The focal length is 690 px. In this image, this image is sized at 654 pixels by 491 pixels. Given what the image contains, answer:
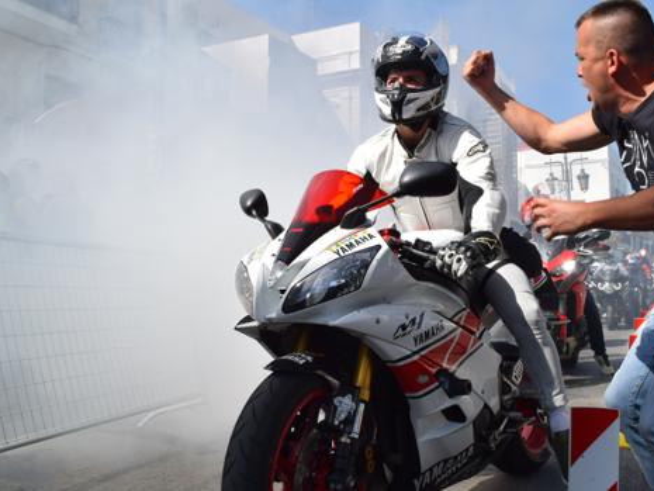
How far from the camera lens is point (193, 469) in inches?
149

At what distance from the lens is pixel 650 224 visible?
5.61 ft

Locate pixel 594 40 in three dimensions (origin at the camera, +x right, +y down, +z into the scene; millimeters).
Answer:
(835, -641, 2138)

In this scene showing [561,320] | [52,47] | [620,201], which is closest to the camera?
[620,201]

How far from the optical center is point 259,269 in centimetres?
237

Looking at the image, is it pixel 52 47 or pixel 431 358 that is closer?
pixel 431 358

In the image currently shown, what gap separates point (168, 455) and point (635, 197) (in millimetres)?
3252

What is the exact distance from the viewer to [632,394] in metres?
2.27

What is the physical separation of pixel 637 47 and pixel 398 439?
147cm

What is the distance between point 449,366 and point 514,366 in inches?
27.6

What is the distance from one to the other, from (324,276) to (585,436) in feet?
3.54

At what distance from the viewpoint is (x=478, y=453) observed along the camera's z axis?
8.57 ft

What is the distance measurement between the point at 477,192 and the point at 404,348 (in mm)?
1059

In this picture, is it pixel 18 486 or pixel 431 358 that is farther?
pixel 18 486

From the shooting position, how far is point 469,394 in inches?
97.0

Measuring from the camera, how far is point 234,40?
3500 cm

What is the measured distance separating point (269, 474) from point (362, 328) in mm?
519

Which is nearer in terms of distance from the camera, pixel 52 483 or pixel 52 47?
pixel 52 483

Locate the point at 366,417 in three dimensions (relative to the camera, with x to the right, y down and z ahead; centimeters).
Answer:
(13, 56, 227)

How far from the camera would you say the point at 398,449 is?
7.60ft

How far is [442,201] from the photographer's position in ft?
10.4

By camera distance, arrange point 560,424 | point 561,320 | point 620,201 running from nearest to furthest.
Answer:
point 620,201
point 560,424
point 561,320

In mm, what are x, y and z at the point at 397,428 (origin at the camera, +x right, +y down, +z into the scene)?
(240, 622, 2346)
